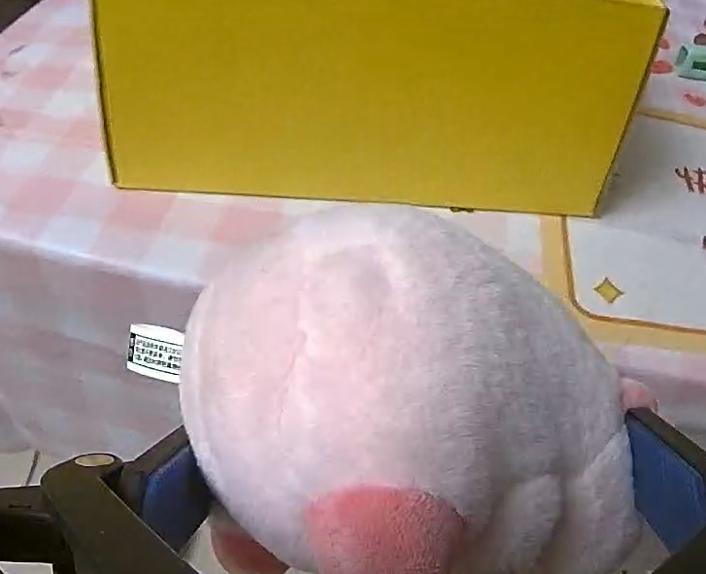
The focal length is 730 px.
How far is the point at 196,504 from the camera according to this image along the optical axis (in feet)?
0.39

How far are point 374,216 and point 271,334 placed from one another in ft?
0.09

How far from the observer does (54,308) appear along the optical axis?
0.33 meters

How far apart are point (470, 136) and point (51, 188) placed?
0.20 m

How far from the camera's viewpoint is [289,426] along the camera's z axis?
0.338 ft

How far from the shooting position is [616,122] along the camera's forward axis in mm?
310

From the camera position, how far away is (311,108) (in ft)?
0.99

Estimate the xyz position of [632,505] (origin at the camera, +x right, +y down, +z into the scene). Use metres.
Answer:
(0.048, 0.039, 0.117)

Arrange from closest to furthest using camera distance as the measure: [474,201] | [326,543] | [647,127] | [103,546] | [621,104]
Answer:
[103,546]
[326,543]
[621,104]
[474,201]
[647,127]

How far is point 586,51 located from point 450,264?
0.688ft

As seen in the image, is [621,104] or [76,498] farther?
[621,104]

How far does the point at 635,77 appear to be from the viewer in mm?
292

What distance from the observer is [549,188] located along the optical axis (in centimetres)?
33.7

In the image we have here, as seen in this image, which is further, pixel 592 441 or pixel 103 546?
pixel 592 441

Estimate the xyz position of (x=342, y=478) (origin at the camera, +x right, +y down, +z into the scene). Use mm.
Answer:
(-2, 27, 100)

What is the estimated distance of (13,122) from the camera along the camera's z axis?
14.40 inches

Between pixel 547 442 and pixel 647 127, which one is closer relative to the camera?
pixel 547 442

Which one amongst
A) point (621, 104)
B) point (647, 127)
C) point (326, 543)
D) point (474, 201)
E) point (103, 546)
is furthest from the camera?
point (647, 127)

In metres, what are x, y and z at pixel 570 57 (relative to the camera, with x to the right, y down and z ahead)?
(0.090, -0.096, 0.282)

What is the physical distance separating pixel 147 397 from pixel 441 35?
0.23 metres

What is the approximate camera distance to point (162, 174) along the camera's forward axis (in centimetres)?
32.8

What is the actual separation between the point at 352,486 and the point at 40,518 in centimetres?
4.4

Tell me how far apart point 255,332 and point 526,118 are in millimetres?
229
